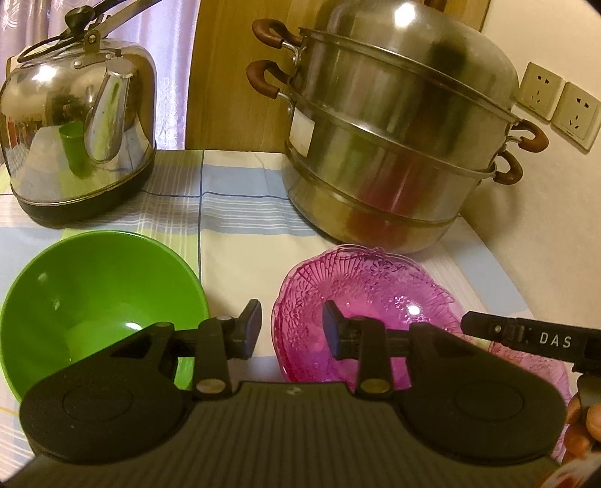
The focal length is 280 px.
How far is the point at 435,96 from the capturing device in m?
0.19

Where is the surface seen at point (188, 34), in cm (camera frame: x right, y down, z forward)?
(-15.5, -29.6, 30.9)

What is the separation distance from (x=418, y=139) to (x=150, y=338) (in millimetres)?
245

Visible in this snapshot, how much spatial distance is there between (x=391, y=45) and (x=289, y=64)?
0.22 metres

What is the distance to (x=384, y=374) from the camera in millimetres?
64

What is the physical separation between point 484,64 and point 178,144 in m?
0.46

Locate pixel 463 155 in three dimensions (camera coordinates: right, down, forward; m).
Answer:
(0.168, -0.080, 0.233)

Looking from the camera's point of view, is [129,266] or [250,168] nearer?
[129,266]

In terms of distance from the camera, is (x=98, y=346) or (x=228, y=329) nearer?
(x=228, y=329)

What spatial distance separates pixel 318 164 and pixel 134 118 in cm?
22.0

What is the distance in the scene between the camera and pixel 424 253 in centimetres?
36.6

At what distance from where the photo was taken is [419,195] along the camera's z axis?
260 mm

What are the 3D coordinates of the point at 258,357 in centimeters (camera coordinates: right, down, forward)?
(-3.0, 10.0, 21.4)

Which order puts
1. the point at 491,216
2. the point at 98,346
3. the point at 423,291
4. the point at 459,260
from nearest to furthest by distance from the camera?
the point at 98,346, the point at 423,291, the point at 459,260, the point at 491,216

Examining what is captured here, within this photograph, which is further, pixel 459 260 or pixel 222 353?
pixel 459 260

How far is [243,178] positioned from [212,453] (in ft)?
1.28

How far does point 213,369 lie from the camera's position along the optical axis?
2.59 inches

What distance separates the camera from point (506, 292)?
0.34m

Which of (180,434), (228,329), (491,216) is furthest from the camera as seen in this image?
(491,216)

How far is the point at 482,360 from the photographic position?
6.0 cm

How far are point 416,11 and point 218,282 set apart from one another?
325 mm

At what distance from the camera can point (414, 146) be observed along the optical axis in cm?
22.6

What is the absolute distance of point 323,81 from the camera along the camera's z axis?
23.9 centimetres
